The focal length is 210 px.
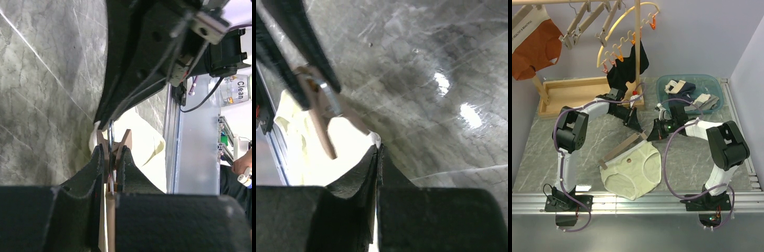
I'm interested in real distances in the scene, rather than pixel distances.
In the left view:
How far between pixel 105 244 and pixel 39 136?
140 millimetres

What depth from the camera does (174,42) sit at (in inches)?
4.57

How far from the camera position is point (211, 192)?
728mm

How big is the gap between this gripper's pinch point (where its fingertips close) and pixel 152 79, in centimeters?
7.0

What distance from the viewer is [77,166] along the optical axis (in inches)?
9.25

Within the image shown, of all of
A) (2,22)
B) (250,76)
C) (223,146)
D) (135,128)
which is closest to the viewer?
(2,22)

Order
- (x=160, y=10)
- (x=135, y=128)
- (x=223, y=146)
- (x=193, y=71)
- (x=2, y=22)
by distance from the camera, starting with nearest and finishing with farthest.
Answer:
(x=160, y=10) < (x=2, y=22) < (x=135, y=128) < (x=193, y=71) < (x=223, y=146)

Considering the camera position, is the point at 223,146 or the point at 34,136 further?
the point at 223,146

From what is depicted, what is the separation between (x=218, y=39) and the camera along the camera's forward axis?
114mm

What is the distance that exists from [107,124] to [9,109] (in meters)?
0.09

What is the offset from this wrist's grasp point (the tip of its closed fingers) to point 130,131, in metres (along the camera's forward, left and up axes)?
(0.020, -0.010, 0.014)

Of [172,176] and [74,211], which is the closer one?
[74,211]

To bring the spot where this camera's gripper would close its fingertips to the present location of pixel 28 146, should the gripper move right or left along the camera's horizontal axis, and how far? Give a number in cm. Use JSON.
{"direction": "left", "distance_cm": 8.3}

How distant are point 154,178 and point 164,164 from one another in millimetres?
50

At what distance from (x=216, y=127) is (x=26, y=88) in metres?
0.80

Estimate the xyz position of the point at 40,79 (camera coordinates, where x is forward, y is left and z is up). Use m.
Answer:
(0.201, 0.084, 0.046)

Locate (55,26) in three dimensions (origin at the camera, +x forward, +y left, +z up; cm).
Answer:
(21.8, 7.6, 10.7)

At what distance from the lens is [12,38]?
0.18 metres

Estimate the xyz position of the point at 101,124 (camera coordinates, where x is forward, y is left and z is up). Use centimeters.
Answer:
(19.0, 2.2, 0.1)

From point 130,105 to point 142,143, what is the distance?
0.519 feet

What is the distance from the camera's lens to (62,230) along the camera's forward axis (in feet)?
0.13

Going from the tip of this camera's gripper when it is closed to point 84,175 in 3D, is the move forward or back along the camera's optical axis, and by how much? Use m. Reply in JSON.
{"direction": "back", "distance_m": 0.058}

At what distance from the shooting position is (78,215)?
48mm

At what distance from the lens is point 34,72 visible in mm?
196

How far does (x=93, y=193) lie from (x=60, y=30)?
209 mm

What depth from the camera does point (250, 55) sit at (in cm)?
38.8

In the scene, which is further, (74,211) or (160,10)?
(160,10)
